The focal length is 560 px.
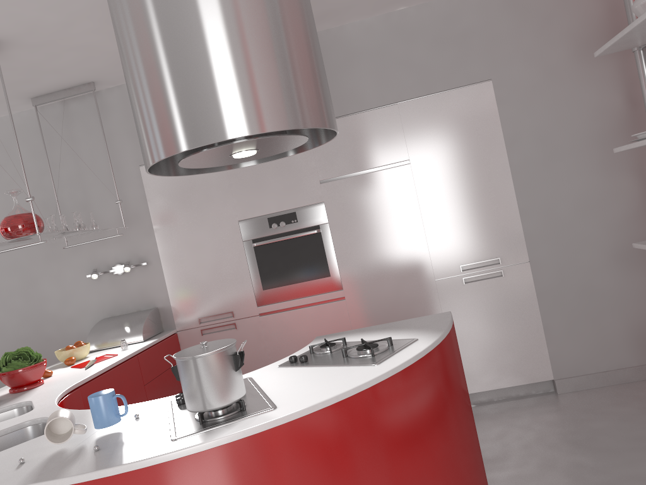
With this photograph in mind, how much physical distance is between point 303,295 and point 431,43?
1.82 m

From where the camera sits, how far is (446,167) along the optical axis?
358 centimetres

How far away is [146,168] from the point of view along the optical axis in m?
1.75

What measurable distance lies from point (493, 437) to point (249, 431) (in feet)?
6.90

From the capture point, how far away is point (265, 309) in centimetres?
379

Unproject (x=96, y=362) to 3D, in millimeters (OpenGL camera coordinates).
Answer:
(-1272, -673, -3148)

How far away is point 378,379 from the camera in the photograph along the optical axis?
170cm

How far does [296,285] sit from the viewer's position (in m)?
3.75

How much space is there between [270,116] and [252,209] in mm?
2212

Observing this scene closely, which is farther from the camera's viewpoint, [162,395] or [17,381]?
[162,395]

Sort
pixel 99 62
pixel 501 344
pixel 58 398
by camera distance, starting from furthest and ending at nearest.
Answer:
pixel 501 344
pixel 99 62
pixel 58 398

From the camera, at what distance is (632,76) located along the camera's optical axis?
134 inches

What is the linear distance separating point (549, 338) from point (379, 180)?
147cm

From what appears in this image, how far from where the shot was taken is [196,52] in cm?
155

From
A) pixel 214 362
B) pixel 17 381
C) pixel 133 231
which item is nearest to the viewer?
pixel 214 362

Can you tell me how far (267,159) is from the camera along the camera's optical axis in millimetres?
2185

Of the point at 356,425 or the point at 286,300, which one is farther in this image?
the point at 286,300

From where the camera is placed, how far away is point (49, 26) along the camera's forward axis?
2.74 meters

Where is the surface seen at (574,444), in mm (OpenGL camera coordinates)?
(1284, -1029, -2857)

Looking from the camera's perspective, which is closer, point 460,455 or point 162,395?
point 460,455

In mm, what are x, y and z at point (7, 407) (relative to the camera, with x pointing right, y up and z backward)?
(-1397, -729, -2481)

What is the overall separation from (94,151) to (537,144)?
2.95 metres

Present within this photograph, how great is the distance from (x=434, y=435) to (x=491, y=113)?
2.31m
